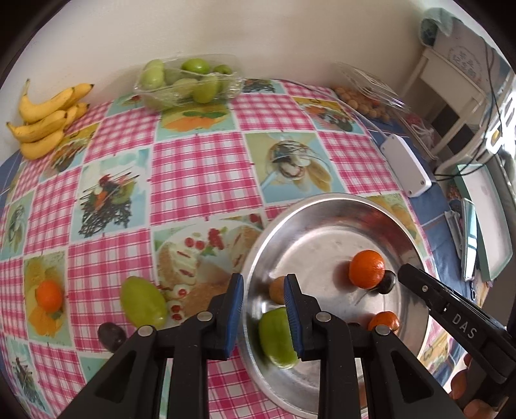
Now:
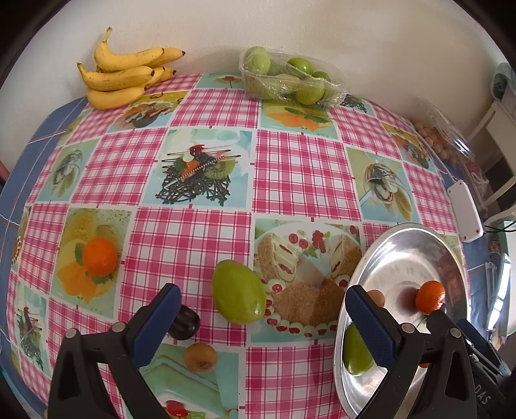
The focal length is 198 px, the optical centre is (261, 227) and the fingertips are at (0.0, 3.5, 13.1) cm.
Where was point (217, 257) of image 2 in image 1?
[129, 275]
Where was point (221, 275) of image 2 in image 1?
[125, 292]
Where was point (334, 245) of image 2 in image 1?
[233, 239]
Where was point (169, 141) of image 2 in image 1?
[84, 178]
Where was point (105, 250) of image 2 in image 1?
[50, 290]
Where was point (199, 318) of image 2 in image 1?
[124, 332]
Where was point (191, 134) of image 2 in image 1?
[100, 166]
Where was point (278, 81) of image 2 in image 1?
[169, 90]
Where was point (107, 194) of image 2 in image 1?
[46, 240]
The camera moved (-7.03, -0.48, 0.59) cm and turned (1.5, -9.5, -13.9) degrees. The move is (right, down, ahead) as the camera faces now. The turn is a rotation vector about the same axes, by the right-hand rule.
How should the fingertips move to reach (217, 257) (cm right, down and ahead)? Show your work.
Same point in image 1: (129, 275)
Lens distortion: too large to triangulate
Depth ≈ 17.0 cm
Right of the camera = (x - centre x) · depth / focal length = (217 - 261) · 17.0 / 198 = -3.8 cm
Down from the camera = (y - centre y) · depth / focal length = (257 - 227) · 17.0 / 198 = 2.6 cm
Offset = (right, down, depth) - fingertips = (-3.8, 2.6, 17.0) - (0.0, 3.5, 13.1) = (-3.8, -0.9, 3.9) cm
Between the fingers? no
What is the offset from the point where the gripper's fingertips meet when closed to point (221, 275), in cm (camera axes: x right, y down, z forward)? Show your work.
Same point in image 1: (125, 292)
Lens distortion: too large to triangulate
Depth ≈ 13.7 cm
Right of the camera ≈ -2.9 cm
Down from the camera ≈ 3.5 cm
Offset = (right, down, depth) - fingertips = (-2.9, 3.5, 13.7) - (0.0, 3.5, 13.1) = (-2.9, 0.0, 0.6) cm
Between the fingers? maybe
